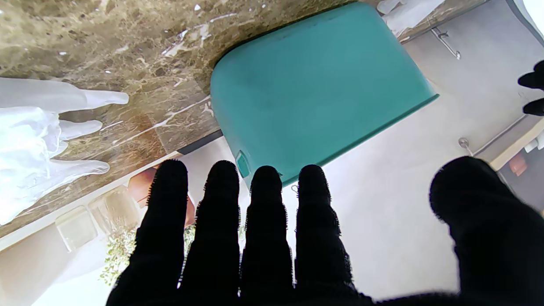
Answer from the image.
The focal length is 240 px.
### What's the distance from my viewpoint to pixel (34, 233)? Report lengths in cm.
49.1 centimeters

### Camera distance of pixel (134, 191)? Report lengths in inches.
20.3 inches

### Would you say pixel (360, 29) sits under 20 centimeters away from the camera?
Nope

